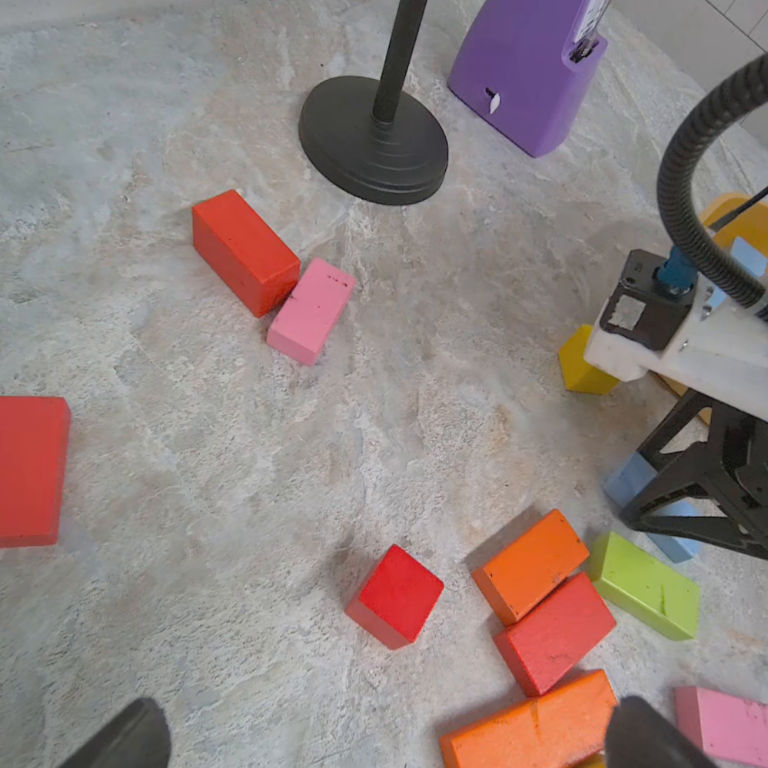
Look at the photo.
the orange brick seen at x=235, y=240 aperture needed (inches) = 1.4
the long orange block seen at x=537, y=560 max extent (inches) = 2.3
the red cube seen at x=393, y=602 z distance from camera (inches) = 8.5
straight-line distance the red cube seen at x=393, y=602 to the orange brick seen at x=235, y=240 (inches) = 7.4
